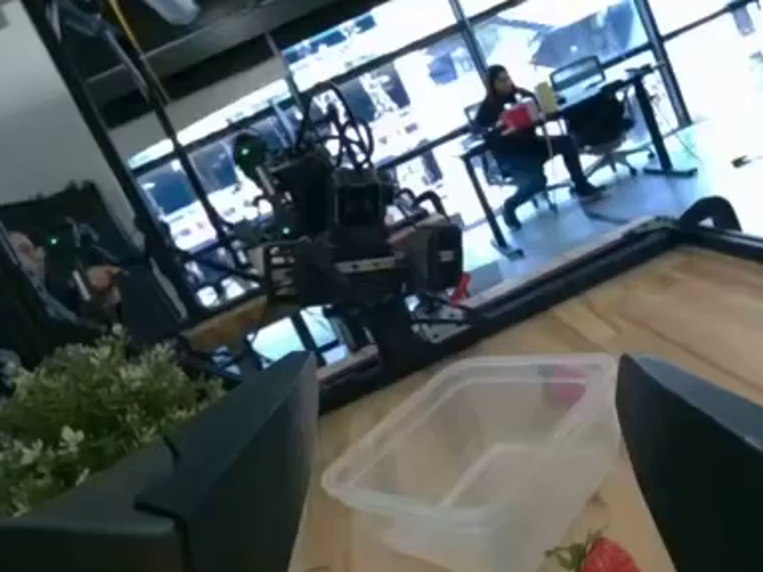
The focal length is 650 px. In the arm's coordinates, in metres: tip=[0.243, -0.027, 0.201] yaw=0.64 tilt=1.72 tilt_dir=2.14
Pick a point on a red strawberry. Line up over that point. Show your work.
Red strawberry: pixel (600, 567)
Spot straight below the gripper: below the picture
Offset right in the picture ≈ 0.004 m
Offset up in the picture ≈ 0.191 m
Picture right, in the arm's axes = (cos(yaw), sin(yaw)) = (cos(0.64), sin(0.64)) = (0.802, 0.597)
Picture up, in the arm's axes = (-sin(yaw), cos(yaw)) = (-0.597, 0.802)
Move = offset right * picture right + offset up * picture up = 0.004 * (0.802, 0.597) + 0.191 * (-0.597, 0.802) = (-0.111, 0.156) m
Target = tip + move = (0.243, -0.027) + (-0.111, 0.156) = (0.132, 0.129) m
Length of the move = sqrt((-0.111)^2 + 0.156^2) = 0.191 m
Lined up before moving (within 0.02 m)? 0.191 >= 0.02, so no
